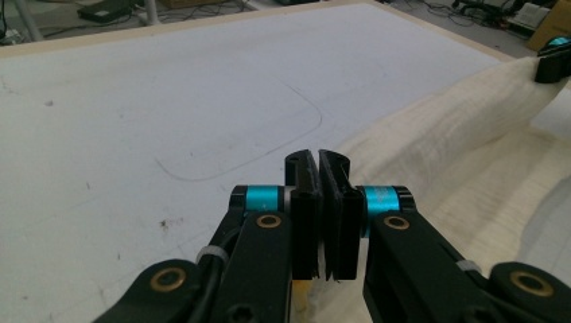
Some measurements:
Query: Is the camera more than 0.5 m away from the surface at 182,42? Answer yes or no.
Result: no
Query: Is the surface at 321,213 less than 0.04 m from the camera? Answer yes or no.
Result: no
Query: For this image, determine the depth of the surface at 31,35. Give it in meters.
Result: 1.394 m
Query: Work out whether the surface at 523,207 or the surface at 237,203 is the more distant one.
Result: the surface at 523,207
